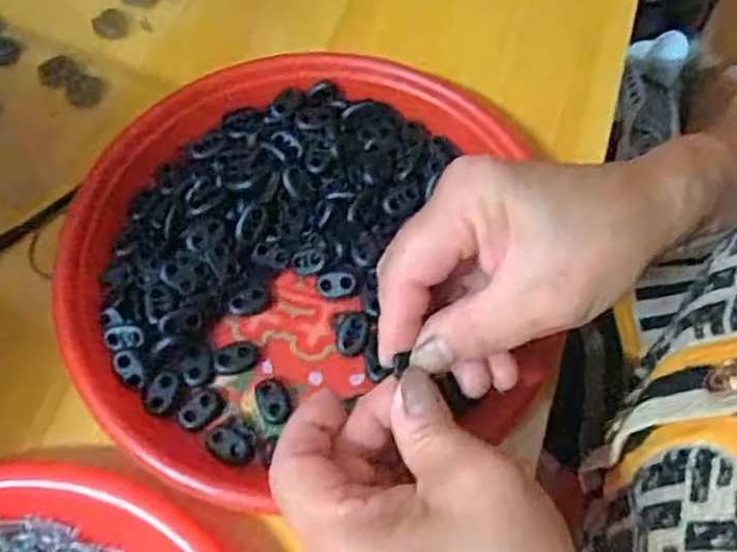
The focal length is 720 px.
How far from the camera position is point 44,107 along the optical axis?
1.383 feet

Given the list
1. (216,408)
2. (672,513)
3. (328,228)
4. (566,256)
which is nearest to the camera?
(672,513)

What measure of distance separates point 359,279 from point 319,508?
0.15m

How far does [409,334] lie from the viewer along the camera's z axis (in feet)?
0.86

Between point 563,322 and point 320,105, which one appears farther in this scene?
point 320,105

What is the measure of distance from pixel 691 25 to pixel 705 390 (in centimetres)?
88.4

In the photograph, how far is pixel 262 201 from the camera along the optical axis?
1.180ft

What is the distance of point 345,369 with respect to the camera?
0.34 metres

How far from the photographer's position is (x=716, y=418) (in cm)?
21.6

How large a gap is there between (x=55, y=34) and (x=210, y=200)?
0.17m

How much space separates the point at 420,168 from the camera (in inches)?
14.67

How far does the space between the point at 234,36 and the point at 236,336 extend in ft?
0.66

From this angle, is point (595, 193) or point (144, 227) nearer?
point (595, 193)

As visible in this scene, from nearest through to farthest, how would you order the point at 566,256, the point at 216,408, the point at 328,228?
the point at 566,256 < the point at 216,408 < the point at 328,228

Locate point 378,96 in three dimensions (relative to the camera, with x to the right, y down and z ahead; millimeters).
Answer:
(6, -99, 398)

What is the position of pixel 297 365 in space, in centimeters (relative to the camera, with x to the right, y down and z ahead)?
(-3.4, 4.2, 34.1)

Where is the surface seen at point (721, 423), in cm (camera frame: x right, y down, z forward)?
(10.4, 4.4, 21.4)

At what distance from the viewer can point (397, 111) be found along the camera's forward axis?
398 millimetres

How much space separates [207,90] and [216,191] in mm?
68

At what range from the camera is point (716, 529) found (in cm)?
20.0

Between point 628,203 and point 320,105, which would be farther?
point 320,105

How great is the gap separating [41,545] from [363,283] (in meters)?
0.18

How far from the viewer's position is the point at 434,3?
472mm
